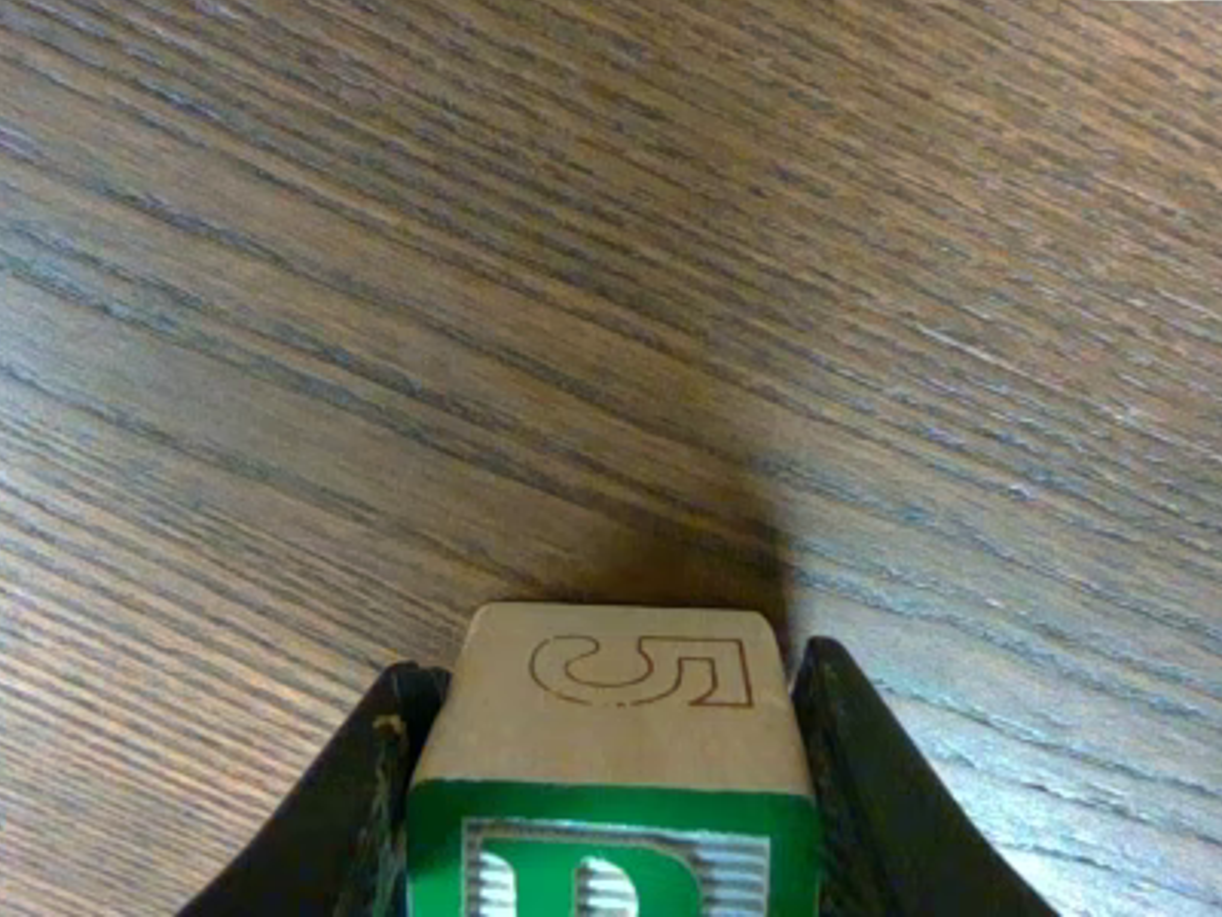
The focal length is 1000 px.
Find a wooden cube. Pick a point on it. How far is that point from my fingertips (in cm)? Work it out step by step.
Where the fingertips would meet: at (582, 721), depth ≈ 9.5 cm
Wooden cube: at (609, 790), depth ≈ 7.0 cm
Ahead = object depth - fingertip depth = 7.0 - 9.5 = -2.5 cm
Right of the fingertips ≈ 0.2 cm
Down from the fingertips ≈ -0.4 cm
Distance = √(ahead² + right² + down²) = √((-2.5)² + 0.2² + (-0.4)²) = 2.5 cm
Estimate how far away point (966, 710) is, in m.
0.11
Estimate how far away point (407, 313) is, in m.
0.10
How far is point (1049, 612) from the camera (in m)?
0.10
